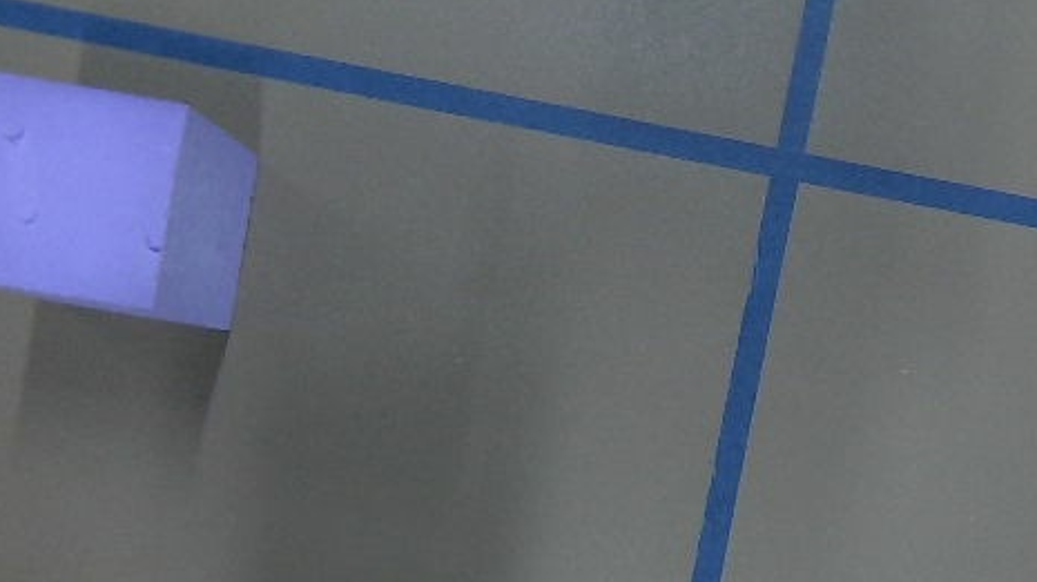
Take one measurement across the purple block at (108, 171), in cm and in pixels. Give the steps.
Actual size ≈ 6.1 cm
Opposite edges: (85, 303), (122, 95)
Size in the image = √((122 - 85)² + (303 - 95)²) = 211 px
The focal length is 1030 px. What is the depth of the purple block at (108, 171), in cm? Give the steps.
Depth = focal length · actual size / size in the image = 1030 · 6.1 / 211 = 29.8 cm
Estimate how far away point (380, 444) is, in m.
0.356
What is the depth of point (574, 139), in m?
0.359
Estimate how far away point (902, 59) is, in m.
0.362
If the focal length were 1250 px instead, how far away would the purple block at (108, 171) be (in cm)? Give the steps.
Depth = focal length · actual size / size in the image = 1250 · 6.1 / 211 = 36.1 cm
